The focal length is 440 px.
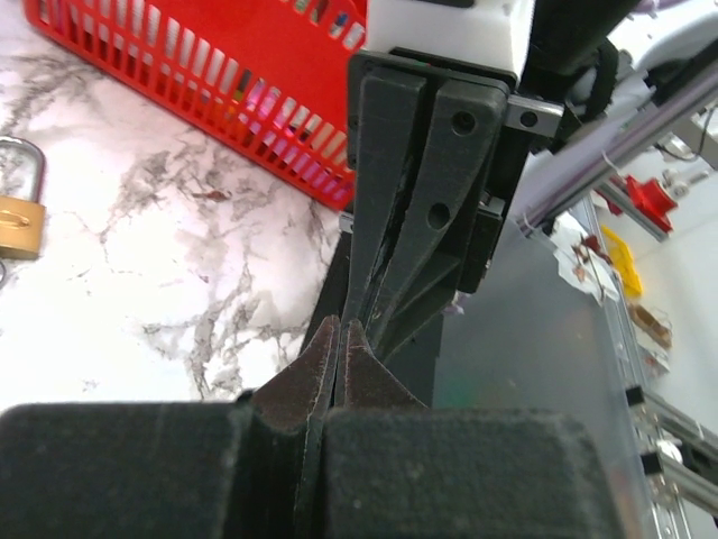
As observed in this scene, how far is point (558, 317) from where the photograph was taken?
72.1cm

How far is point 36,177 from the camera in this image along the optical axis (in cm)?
36.0

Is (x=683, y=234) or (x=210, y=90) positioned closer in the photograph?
(x=210, y=90)

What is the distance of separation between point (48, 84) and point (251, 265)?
0.258 m

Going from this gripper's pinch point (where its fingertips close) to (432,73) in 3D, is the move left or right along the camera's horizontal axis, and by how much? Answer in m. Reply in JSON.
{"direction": "right", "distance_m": 0.030}

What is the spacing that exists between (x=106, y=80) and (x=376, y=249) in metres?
0.446

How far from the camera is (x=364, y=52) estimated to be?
0.532 feet

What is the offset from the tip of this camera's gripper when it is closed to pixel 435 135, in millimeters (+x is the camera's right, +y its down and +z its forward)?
(32, -66, 0)

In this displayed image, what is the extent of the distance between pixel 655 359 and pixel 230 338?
2.533 meters

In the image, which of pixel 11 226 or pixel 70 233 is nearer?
pixel 11 226

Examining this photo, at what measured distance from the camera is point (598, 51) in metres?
0.230

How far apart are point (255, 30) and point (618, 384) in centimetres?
73.3

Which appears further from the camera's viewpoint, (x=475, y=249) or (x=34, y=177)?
(x=34, y=177)

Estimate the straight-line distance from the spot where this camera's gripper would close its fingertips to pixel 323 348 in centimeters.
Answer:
3.6

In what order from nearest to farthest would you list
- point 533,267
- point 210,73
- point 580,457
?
1. point 580,457
2. point 210,73
3. point 533,267

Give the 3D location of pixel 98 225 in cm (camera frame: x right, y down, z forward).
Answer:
(-22.5, -4.2, 37.2)

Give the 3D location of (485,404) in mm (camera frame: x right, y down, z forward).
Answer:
(146, 154, 518)

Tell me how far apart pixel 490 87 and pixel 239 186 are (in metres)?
0.384

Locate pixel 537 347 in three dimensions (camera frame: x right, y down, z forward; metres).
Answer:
(0.259, 0.107, 0.644)

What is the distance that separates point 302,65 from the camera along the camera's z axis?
1.309 ft

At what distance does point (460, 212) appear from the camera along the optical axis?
177 millimetres

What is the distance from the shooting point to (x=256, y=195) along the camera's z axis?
1.614 ft

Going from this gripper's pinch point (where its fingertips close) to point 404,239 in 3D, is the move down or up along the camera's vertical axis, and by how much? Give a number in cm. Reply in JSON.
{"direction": "up", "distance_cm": 3.2}

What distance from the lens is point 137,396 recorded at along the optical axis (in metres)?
0.320

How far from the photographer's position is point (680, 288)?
253.6 cm

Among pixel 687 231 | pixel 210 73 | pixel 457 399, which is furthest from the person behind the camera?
pixel 687 231

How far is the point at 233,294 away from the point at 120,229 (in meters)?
0.112
